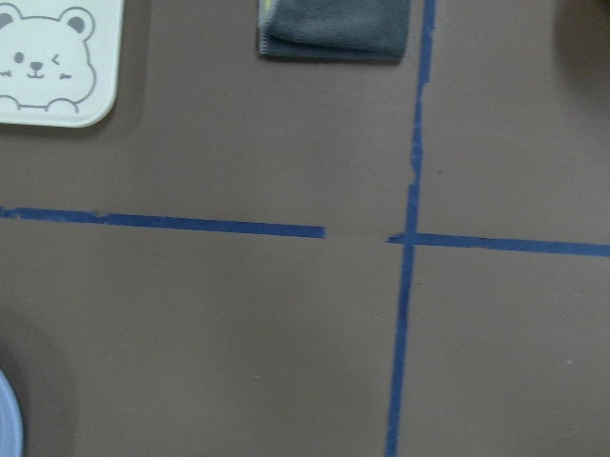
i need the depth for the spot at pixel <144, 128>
The spot at pixel <144, 128> has a depth from the camera of 38.3cm.
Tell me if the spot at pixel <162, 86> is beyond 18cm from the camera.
Yes.
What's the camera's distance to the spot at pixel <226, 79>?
Seen from the camera, the spot at pixel <226, 79> lies at a depth of 38.0cm.
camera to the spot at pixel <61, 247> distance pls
The depth of the spot at pixel <61, 247> is 38.9cm.
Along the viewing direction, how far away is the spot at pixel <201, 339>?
The spot at pixel <201, 339> appears at a camera distance of 38.9cm.
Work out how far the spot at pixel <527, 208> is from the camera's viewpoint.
The depth at the spot at pixel <527, 208> is 37.8cm.
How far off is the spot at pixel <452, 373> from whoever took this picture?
Along the camera's viewing axis, the spot at pixel <452, 373> is 38.4cm out.
